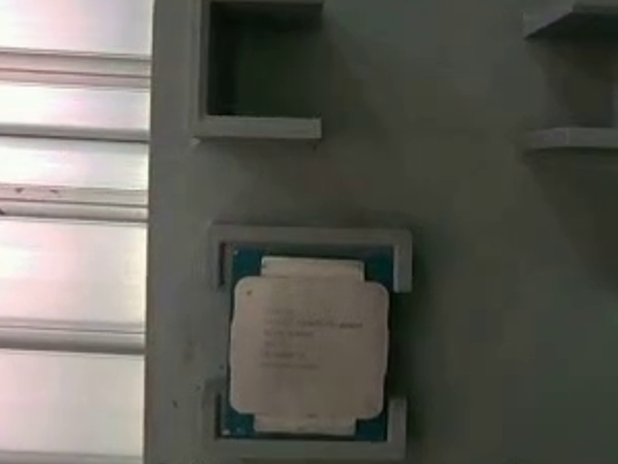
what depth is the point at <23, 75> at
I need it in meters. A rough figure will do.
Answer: about 0.24 meters
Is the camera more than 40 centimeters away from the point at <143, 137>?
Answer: no
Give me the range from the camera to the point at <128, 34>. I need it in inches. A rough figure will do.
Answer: about 9 inches
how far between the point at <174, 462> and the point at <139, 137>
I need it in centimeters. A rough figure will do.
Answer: about 10 centimeters
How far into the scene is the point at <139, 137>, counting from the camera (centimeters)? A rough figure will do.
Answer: about 24 centimeters
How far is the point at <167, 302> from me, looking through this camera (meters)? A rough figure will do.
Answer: about 0.24 meters
